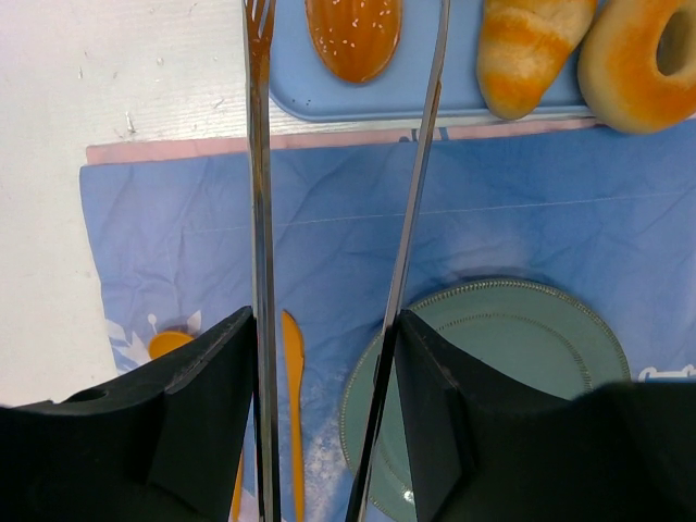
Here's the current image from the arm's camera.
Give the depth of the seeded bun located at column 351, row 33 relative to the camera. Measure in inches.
Approximately 9.0 in.
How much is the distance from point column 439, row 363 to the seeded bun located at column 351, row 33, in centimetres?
Approximately 20.1 cm.
